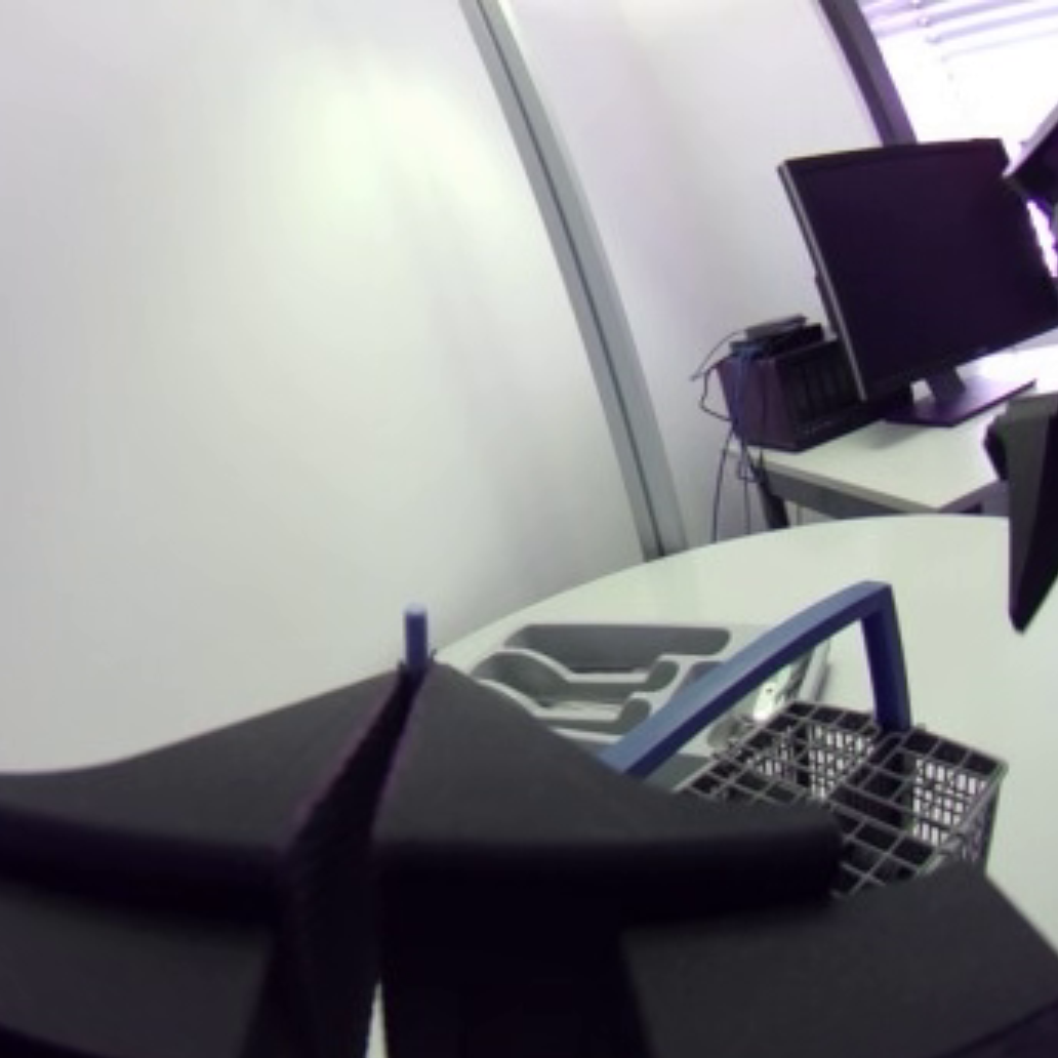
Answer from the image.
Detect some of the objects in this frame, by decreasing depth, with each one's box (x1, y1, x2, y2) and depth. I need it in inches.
- black desktop computer: [717, 323, 910, 452]; 49.2 in
- gray cutlery tray: [471, 624, 824, 744]; 26.1 in

